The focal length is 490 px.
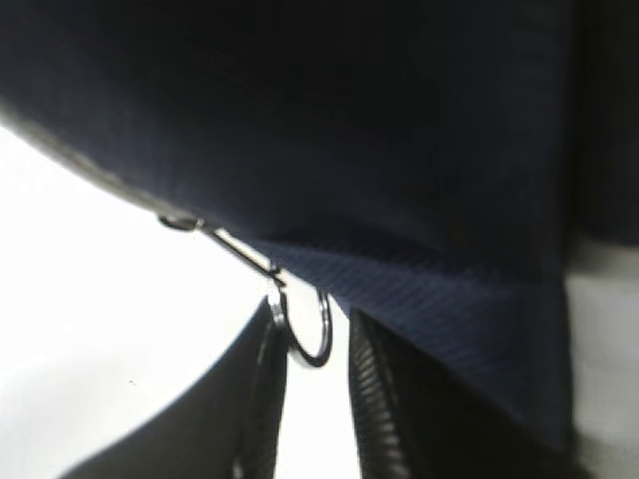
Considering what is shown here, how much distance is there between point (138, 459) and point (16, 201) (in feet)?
1.004

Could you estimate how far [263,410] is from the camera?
7.5cm

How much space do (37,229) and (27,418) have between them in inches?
4.53

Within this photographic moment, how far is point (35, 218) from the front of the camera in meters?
0.292

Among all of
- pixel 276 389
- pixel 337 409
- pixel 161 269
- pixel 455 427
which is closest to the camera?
pixel 455 427

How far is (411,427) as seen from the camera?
0.066 m

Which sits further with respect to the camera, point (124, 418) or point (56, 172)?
point (56, 172)

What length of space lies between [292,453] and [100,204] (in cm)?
18.3

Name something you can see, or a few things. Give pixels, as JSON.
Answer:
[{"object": "metal zipper pull ring", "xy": [326, 323]}]

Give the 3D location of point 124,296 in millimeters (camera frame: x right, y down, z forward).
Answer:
(-92, 35, 230)

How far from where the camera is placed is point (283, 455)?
164 mm

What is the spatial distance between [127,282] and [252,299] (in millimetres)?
72

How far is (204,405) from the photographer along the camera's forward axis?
0.072 metres

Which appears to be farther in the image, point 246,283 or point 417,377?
point 246,283

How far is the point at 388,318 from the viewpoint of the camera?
0.098 m

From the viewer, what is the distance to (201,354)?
0.198m

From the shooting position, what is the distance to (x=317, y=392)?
17.2cm

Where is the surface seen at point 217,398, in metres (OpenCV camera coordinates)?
(-0.016, 0.027, 0.074)
